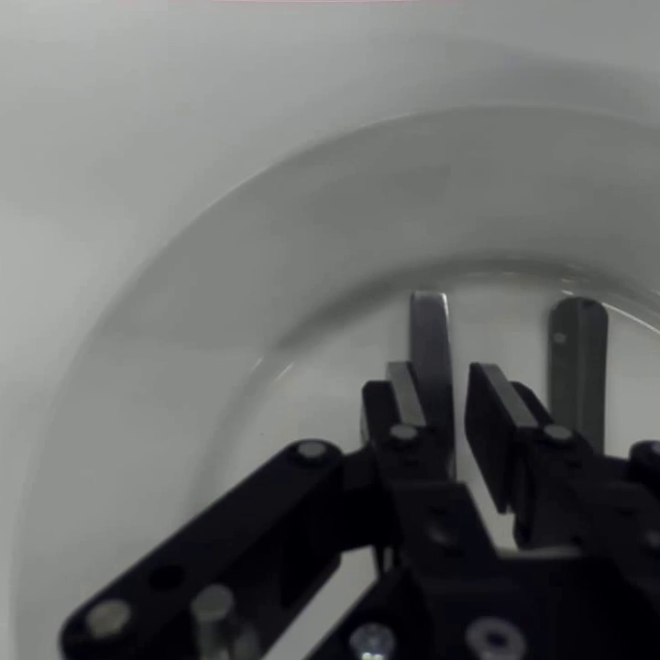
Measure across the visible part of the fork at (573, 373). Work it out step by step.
True size ≈ 1.6 cm
Endpoints: (548, 373), (606, 375)
Size in pixels = √((606 − 548)² + (375 − 373)²) = 58 px
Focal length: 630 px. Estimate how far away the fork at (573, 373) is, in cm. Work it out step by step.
Depth = focal length × true size / size in pixels = 630 × 1.6 / 58 = 17.4 cm
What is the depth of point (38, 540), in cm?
16.0
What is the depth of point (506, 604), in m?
0.073
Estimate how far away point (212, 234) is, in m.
0.166
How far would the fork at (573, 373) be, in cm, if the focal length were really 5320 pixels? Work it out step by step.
Depth = focal length × true size / size in pixels = 5320 × 1.6 / 58 = 146.8 cm
